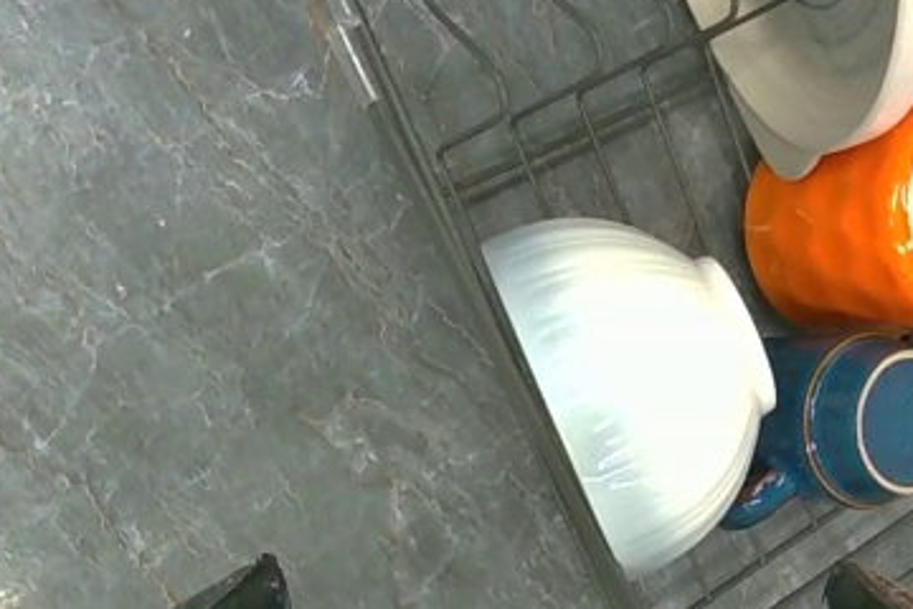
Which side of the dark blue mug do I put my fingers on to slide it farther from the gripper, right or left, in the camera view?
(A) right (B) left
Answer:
B
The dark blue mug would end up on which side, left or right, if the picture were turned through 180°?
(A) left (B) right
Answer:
A
